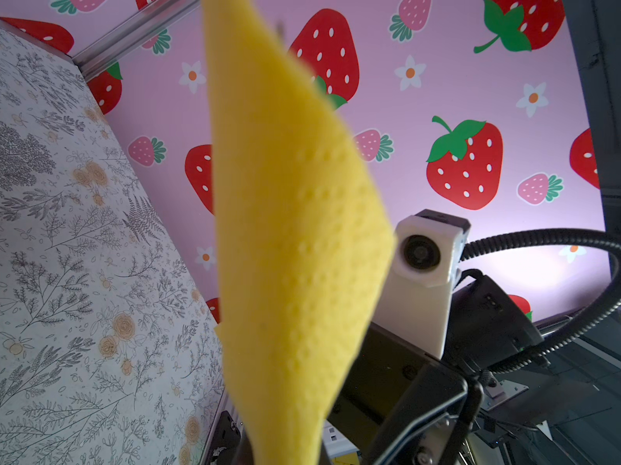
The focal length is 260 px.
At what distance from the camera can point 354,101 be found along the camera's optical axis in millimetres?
603

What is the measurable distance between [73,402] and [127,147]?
0.539 metres

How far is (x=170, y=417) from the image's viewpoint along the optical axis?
375 mm

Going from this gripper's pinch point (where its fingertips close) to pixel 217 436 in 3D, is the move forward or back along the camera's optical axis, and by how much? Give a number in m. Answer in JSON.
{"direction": "back", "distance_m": 0.022}

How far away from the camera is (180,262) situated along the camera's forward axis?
1.897 ft

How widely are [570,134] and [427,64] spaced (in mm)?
339

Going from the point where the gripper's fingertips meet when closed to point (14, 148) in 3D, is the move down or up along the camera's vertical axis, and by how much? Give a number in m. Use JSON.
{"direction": "up", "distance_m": 0.161}

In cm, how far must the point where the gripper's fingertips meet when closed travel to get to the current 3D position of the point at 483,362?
18.6

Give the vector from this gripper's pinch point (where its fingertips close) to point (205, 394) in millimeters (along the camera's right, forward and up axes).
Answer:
(-194, 386, -242)

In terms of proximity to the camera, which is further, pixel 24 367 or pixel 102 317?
pixel 102 317

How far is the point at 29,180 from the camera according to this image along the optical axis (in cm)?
30.9

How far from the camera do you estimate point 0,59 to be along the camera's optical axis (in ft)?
1.121

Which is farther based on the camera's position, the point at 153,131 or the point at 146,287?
the point at 153,131

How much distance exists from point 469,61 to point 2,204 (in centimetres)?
81.7

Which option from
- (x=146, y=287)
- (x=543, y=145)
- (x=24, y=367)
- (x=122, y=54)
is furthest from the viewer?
(x=543, y=145)

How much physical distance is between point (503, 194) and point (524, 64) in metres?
0.246

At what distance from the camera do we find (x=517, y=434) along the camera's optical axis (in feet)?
1.787

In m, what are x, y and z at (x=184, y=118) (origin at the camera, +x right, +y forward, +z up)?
(-0.298, 0.594, 0.250)

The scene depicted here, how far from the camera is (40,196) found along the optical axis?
315 mm

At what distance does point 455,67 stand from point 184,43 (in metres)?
0.586

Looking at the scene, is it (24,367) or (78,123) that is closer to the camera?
(24,367)

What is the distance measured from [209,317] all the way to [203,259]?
14.3 cm

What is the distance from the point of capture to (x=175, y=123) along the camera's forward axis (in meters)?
0.595

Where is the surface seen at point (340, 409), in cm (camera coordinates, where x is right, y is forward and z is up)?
(0.9, 7.8, -5.0)

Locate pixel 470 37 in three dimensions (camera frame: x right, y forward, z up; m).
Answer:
(0.322, 0.589, 0.371)

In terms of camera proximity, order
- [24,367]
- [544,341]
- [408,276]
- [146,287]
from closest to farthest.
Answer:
[408,276]
[544,341]
[24,367]
[146,287]

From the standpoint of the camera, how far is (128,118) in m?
0.588
